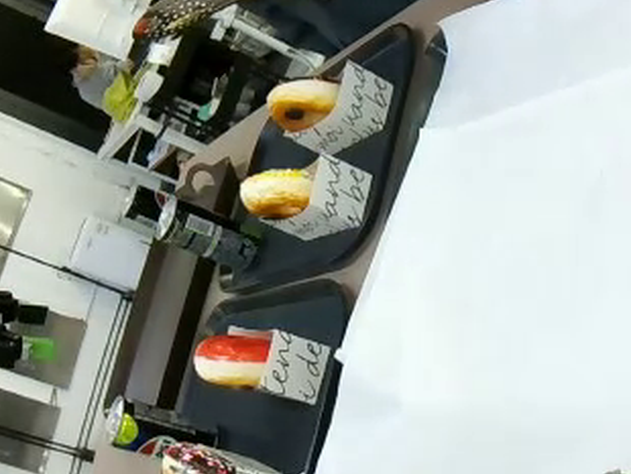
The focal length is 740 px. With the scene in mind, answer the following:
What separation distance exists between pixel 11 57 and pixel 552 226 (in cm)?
433.6

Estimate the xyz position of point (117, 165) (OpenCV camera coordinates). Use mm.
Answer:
(-1235, -448, 4464)

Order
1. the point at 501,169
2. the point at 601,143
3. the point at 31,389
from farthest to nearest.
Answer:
the point at 31,389 → the point at 501,169 → the point at 601,143

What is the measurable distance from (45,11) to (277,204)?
412.2 centimetres

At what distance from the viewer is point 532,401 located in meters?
0.369

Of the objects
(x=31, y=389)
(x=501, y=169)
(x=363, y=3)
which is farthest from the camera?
(x=31, y=389)

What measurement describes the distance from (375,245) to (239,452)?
0.249 metres

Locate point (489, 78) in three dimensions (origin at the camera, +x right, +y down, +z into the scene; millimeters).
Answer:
(129, -120, 533)

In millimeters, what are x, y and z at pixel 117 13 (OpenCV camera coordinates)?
(-891, -998, 3110)

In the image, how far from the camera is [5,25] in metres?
4.092

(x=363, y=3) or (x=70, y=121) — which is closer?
(x=363, y=3)

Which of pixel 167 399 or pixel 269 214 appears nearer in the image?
pixel 269 214

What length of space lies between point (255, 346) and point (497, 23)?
1.081ft

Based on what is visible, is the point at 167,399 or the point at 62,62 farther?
the point at 62,62

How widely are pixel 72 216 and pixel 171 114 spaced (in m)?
1.176

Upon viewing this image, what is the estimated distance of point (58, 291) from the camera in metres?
4.246

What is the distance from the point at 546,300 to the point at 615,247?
2.00 inches

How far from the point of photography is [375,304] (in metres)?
0.532

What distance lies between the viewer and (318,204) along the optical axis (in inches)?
25.14

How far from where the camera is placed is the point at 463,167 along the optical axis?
1.686 feet

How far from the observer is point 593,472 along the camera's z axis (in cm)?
31.9

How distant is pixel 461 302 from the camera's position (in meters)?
0.452

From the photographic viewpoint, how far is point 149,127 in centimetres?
349.6
